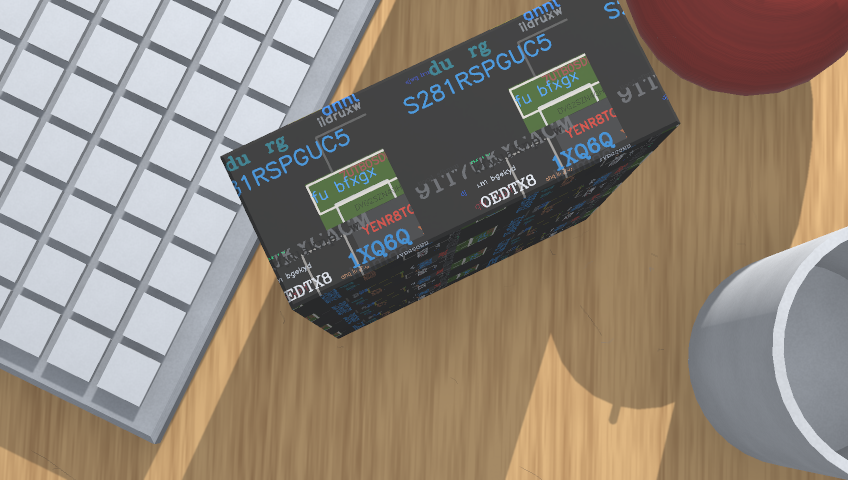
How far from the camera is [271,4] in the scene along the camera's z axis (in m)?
0.461

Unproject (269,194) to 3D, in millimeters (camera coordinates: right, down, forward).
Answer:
(-35, -10, 296)

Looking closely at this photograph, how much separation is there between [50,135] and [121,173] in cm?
2.8

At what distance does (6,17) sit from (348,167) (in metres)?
0.216

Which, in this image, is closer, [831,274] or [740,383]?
[740,383]

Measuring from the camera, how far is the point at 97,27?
459 mm

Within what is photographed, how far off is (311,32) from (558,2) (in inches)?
6.84

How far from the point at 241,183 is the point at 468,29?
0.656ft

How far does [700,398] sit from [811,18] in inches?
5.27

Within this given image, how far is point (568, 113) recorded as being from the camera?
0.299m

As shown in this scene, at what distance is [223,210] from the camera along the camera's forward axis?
0.452m

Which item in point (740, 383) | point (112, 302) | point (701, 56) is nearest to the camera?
point (740, 383)

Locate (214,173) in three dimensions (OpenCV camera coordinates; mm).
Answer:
(-72, -23, 454)

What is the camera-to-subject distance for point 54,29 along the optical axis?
18.08 inches

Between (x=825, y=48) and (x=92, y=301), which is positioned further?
(x=92, y=301)

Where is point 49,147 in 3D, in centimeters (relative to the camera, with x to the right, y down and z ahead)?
(-12.9, -3.2, 45.5)

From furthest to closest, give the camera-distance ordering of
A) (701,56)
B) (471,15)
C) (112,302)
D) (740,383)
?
(471,15)
(112,302)
(701,56)
(740,383)

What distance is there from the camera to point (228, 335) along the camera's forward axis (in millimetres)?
465

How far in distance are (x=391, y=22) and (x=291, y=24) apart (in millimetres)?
39

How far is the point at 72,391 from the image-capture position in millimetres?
448

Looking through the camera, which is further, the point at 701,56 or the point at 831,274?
the point at 831,274

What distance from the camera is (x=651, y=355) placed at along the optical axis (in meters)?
0.464

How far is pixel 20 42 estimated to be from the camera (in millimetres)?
462
